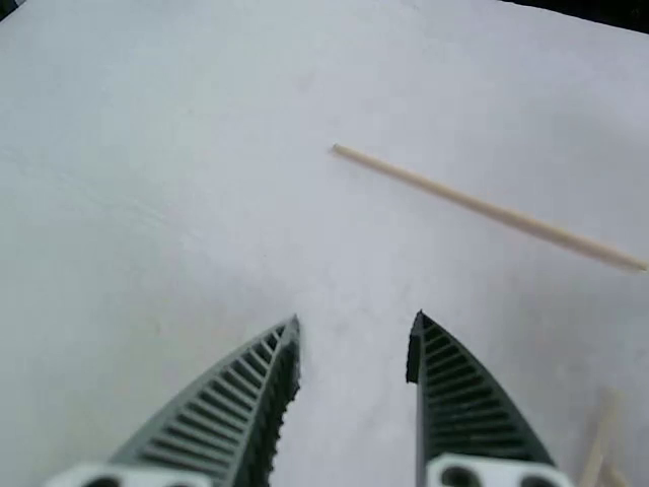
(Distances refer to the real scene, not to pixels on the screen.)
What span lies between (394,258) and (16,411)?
20.6cm

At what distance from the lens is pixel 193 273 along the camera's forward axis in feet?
0.856

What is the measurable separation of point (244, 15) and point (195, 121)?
0.117 m

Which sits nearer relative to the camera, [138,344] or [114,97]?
[138,344]

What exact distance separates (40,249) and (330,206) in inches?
6.80

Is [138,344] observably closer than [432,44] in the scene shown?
Yes

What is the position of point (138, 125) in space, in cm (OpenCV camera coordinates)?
(-13.1, -8.1, 32.1)

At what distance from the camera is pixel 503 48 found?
0.333m

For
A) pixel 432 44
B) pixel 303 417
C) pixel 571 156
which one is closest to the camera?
pixel 303 417

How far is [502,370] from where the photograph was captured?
221mm

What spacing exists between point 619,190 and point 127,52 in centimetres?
36.0

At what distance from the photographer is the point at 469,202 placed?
0.272 meters

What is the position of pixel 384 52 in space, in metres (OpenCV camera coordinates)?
(0.044, -0.140, 0.340)

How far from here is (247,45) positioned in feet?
1.176

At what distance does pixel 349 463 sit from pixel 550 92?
0.263m

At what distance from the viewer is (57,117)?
32.8 cm

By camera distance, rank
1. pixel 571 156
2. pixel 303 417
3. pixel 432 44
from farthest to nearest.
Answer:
1. pixel 432 44
2. pixel 571 156
3. pixel 303 417

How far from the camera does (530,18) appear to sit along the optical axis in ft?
1.147

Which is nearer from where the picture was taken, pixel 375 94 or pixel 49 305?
pixel 49 305

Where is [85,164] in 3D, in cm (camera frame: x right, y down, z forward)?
(-15.8, -5.1, 30.2)

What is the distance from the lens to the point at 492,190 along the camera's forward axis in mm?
275

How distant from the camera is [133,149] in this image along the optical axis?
0.308 metres

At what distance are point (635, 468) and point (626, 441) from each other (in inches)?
0.43
